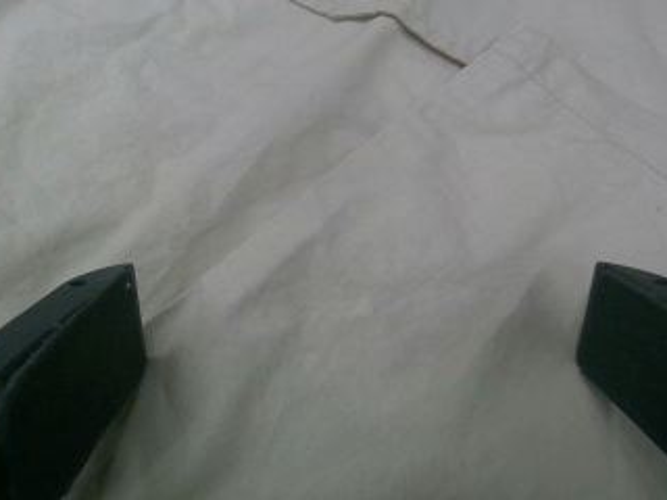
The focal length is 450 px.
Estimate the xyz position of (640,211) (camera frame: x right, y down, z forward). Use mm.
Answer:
(75, -9, 113)

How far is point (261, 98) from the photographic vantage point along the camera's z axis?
0.412ft

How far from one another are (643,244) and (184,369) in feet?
0.353

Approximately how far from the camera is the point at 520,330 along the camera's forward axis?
3.84 inches

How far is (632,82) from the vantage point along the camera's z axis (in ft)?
0.439

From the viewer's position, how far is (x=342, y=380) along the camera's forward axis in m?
0.091

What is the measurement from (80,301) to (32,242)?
0.050m

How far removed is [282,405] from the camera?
0.088 metres

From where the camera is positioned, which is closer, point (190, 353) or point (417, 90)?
point (190, 353)

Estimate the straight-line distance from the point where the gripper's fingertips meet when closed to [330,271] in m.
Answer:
0.014

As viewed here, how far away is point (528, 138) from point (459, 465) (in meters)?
0.084

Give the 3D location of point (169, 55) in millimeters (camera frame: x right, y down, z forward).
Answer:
(-49, -59, 134)

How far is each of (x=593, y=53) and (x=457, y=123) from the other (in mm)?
54

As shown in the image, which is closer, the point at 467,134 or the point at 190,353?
the point at 190,353

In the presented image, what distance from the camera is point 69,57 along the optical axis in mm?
131

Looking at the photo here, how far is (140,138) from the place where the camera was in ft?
0.386

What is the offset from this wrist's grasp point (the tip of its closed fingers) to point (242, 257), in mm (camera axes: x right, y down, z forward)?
(-26, -6, -12)

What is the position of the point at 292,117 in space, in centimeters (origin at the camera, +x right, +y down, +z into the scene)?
(-1.1, -3.6, 12.2)

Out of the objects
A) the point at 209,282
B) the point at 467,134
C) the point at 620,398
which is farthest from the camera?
the point at 467,134

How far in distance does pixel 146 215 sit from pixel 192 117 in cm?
3.2

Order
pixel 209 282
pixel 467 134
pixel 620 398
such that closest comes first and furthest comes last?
pixel 620 398 < pixel 209 282 < pixel 467 134

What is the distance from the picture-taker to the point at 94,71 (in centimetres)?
12.9

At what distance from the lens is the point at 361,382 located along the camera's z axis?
9.1cm

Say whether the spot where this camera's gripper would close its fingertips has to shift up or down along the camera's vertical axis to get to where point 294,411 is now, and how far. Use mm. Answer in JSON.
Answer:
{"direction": "down", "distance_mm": 24}

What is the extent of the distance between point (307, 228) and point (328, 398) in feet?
0.127

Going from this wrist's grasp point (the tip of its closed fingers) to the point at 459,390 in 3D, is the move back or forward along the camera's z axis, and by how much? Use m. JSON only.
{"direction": "back", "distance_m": 0.023}

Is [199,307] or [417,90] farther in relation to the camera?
[417,90]
